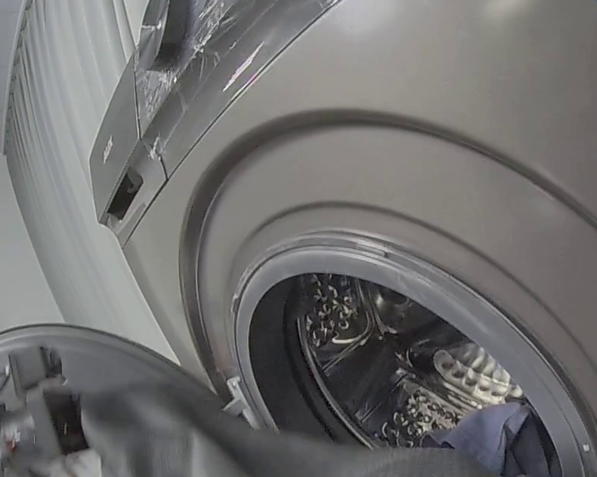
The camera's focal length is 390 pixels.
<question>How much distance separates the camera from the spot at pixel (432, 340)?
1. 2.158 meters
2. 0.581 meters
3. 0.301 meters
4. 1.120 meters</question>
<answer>2. 0.581 meters</answer>
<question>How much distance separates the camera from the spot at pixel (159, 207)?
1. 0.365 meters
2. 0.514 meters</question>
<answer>1. 0.365 meters</answer>
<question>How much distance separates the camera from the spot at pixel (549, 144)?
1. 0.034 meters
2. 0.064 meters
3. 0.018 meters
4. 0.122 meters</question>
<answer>4. 0.122 meters</answer>
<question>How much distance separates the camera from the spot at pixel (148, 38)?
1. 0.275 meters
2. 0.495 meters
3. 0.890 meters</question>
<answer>1. 0.275 meters</answer>
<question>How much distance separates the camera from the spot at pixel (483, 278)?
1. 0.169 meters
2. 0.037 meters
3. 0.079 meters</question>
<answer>1. 0.169 meters</answer>
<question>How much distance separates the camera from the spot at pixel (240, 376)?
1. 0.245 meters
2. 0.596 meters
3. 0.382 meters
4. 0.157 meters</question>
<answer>3. 0.382 meters</answer>
